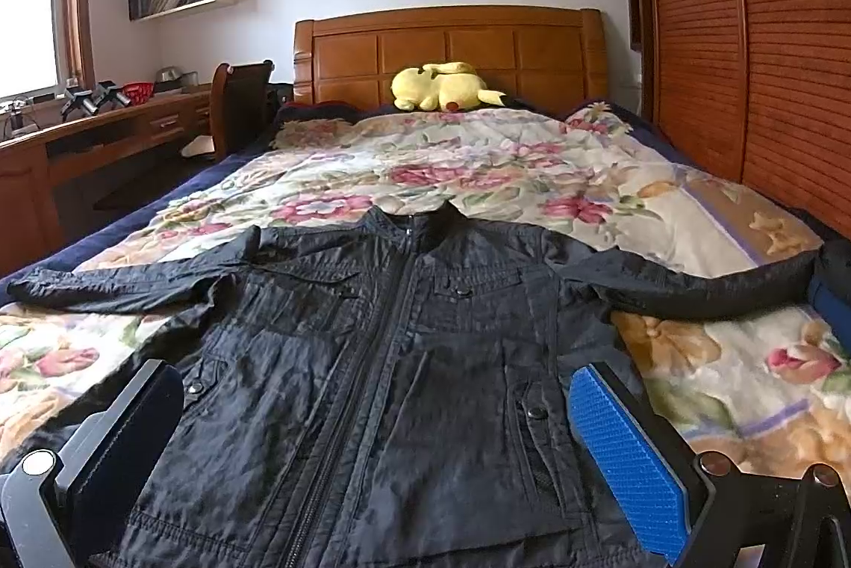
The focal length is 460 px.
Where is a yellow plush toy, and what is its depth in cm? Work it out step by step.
Location: (452, 86)
Edges: (392, 90), (484, 84)
Apparent size = √((484 − 392)² + (90 − 84)²) = 92 px
Real size ≈ 37.7 cm
Distance from the camera = focal length × real size ÷ apparent size = 460 × 37.7 ÷ 92 = 188.5 cm
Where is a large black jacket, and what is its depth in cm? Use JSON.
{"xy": [373, 474], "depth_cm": 29.0}
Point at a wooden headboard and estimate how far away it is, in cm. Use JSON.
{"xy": [543, 55], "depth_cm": 182.4}
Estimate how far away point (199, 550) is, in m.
0.216
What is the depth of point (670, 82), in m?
1.319
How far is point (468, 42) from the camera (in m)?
1.878
